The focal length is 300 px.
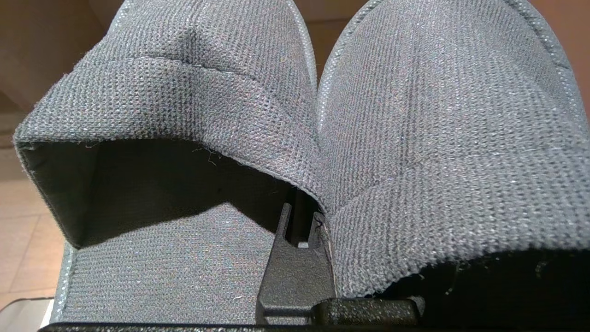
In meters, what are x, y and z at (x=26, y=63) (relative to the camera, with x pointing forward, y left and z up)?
(0.801, 0.738, 0.278)

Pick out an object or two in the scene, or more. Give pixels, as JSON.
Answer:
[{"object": "slippers", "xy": [414, 138]}]

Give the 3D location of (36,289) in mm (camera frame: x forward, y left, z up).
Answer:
(687, 608, -287)

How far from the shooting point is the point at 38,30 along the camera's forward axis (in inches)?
33.75

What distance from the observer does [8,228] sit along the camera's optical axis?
0.78m

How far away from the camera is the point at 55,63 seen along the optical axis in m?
0.91

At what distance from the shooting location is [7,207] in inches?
31.85

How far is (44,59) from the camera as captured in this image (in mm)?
865

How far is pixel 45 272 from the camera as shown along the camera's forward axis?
0.71m

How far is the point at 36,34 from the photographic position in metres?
0.85

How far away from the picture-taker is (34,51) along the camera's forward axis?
0.83m
